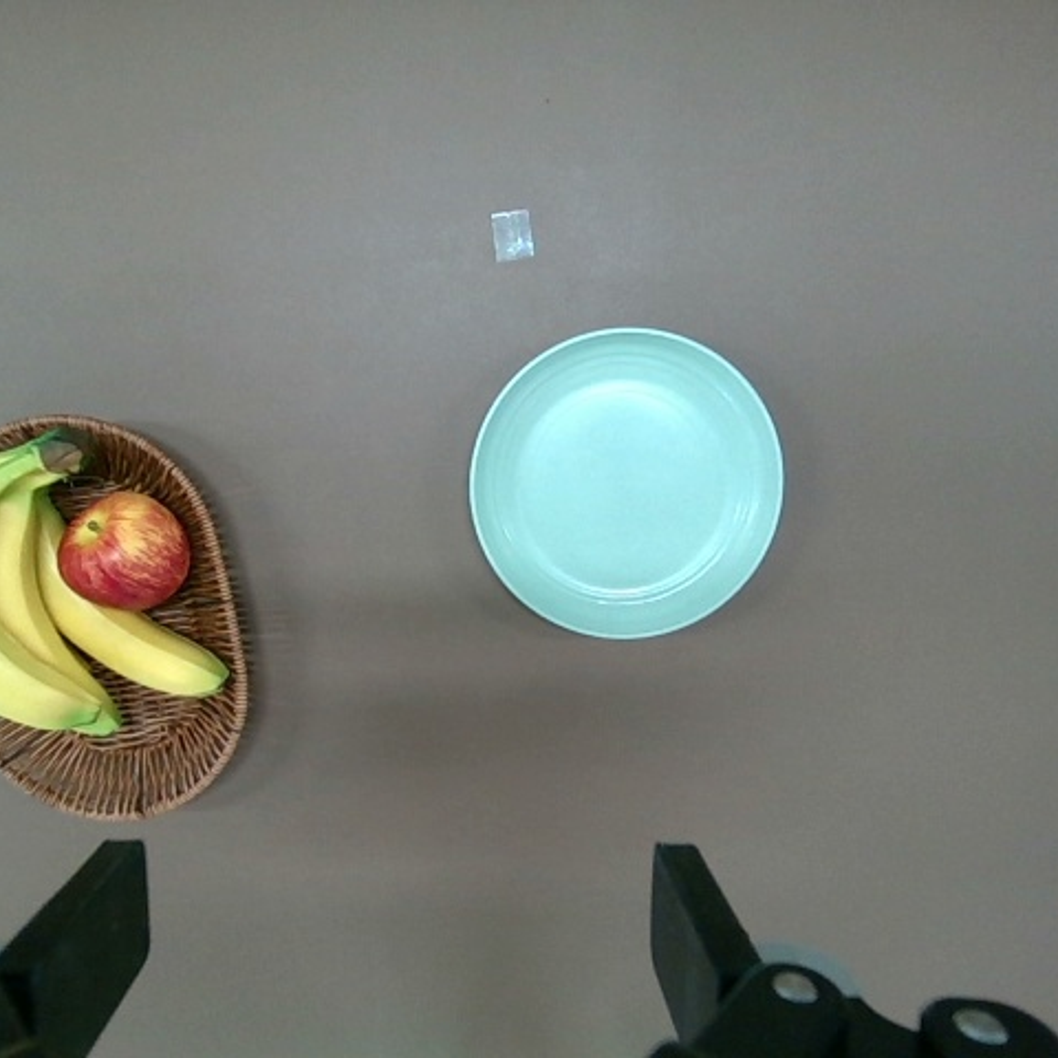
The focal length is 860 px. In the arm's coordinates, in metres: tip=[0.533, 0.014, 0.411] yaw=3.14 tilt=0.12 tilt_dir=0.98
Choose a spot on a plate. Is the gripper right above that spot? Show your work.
Plate: at (629, 457)
Spot straight below the gripper: (481, 522)
Offset right in the image ≈ 0.096 m
Offset up in the image ≈ 0.037 m
Image right, in the arm's axes = (cos(yaw), sin(yaw)) = (cos(3.14), sin(3.14)) = (-1.000, 0.002)
Image up, in the arm's axes = (-sin(yaw), cos(yaw)) = (-0.002, -1.000)
Move = offset right × image right + offset up × image up = 0.096 × (-1.000, 0.002) + 0.037 × (-0.002, -1.000) = (-0.096, -0.037) m
Goal = tip + move = (0.533, 0.014) + (-0.096, -0.037) = (0.437, -0.023) m
Distance to move = √((-0.096)² + (-0.037)²) = 0.103 m
Lined up (within 0.02 m)? 0.103 ≥ 0.02, so no
